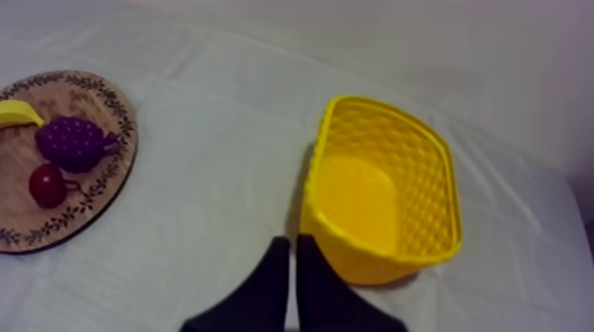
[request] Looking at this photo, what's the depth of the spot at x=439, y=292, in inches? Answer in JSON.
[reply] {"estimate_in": 16.0}
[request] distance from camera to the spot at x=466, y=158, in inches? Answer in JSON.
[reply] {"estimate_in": 23.4}
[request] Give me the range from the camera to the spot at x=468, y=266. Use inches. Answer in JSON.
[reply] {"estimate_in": 17.6}
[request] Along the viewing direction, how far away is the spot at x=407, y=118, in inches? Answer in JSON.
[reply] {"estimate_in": 17.5}
